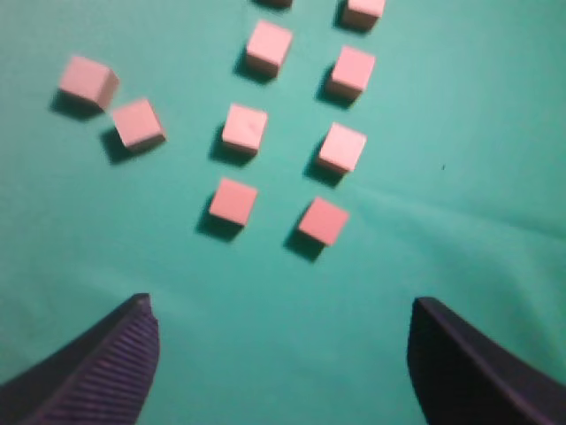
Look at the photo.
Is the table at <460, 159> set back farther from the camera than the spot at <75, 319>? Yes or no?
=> yes
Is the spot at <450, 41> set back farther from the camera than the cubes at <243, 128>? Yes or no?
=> yes
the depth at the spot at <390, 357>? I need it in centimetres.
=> Somewhere near 36.0 cm.
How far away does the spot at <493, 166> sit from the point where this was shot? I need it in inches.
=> I'd say 15.6 in.
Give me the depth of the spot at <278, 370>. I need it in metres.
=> The spot at <278, 370> sits about 0.352 m away.
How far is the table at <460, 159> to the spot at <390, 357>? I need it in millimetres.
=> ~184 mm
